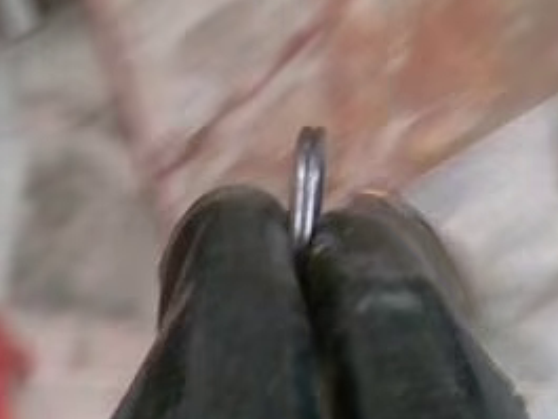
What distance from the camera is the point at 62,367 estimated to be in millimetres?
902

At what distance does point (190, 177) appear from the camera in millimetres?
561

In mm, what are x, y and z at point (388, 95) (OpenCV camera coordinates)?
(79, -83, 626)

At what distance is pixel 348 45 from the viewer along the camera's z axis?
1.865 ft

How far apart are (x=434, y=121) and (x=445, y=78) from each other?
0.040 metres

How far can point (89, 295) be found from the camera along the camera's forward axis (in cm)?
96.0

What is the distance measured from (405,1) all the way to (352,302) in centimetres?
53.2

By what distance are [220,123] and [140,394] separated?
1.603 ft

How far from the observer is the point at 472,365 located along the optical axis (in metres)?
0.064

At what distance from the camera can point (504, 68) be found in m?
0.691

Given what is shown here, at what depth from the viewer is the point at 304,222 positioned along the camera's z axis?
8.9 cm

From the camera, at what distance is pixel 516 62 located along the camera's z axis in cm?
69.5

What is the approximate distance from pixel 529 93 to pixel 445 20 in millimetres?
159

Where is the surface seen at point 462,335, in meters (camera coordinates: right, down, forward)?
(0.014, 0.010, 0.068)

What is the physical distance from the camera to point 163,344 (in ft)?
0.220

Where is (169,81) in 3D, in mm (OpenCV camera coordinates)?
(-65, -75, 501)
